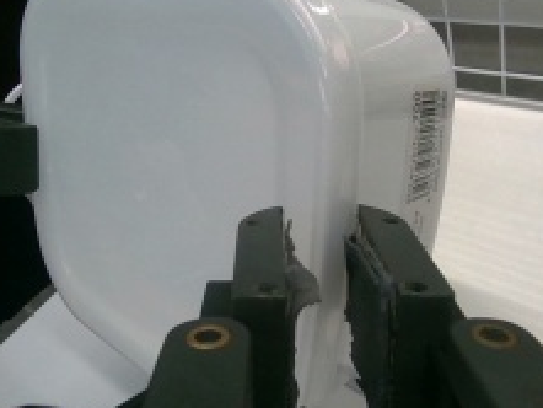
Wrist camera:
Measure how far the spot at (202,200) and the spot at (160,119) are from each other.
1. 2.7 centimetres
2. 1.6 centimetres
1
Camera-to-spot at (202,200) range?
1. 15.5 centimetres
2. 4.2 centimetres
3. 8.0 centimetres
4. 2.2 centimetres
1
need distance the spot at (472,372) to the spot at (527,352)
0.8 centimetres.
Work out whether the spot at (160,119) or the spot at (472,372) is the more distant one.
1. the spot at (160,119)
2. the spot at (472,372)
1
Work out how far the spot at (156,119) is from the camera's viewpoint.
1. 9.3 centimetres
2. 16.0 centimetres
2
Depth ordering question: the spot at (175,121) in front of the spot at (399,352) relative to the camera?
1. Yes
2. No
2
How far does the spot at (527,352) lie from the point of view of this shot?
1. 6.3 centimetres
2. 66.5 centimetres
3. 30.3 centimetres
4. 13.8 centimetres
1
